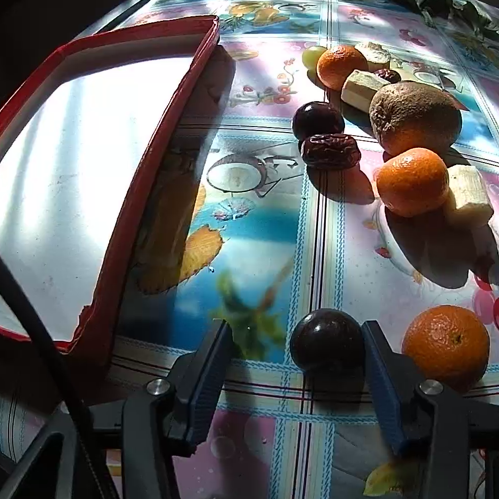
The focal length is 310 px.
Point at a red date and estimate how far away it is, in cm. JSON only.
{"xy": [322, 151], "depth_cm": 15.8}
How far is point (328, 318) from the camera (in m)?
0.111
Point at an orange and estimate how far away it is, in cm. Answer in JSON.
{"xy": [446, 341], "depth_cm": 9.7}
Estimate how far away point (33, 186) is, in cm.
16.1
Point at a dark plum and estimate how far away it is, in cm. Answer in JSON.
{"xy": [314, 117], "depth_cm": 16.6}
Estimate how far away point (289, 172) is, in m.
0.171
